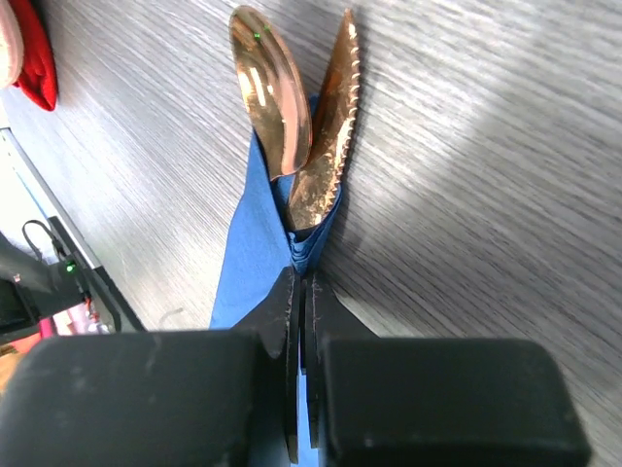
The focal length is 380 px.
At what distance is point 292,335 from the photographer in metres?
0.085

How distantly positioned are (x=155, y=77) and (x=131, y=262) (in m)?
0.200

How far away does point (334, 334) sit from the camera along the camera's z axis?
83 mm

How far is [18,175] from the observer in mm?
634

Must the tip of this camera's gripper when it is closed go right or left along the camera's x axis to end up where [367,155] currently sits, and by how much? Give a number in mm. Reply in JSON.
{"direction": "right", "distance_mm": 19}

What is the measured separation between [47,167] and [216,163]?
0.401 meters

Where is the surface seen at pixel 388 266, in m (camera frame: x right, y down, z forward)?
(0.025, 0.011, 0.124)

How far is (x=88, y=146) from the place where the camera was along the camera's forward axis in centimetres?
30.8

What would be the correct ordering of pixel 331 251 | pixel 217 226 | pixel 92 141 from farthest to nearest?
pixel 92 141 > pixel 217 226 > pixel 331 251

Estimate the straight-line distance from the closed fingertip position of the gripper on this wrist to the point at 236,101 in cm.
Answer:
7.5

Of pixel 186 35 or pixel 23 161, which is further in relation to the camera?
pixel 23 161

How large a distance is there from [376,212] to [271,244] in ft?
0.178

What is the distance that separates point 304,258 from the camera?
0.134m

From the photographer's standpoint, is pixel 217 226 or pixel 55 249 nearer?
pixel 217 226

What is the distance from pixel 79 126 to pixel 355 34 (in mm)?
293

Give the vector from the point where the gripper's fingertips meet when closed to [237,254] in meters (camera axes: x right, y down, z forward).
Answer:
(-0.032, -0.008, 0.026)

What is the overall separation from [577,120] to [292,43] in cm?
8.3

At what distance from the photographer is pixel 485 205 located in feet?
0.307

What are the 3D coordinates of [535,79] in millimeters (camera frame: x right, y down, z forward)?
(46, -31, 77)

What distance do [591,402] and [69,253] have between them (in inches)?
22.13

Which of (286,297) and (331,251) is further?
(331,251)

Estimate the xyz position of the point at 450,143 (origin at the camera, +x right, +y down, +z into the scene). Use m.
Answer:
(0.034, -0.022, 0.095)

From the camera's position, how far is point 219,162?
174 mm

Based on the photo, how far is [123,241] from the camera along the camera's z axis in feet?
1.092

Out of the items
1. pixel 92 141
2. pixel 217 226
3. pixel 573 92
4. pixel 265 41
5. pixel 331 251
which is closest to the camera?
pixel 573 92

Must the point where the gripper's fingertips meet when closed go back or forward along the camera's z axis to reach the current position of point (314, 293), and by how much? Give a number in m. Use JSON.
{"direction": "back", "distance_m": 0.036}

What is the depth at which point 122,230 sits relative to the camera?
323 millimetres
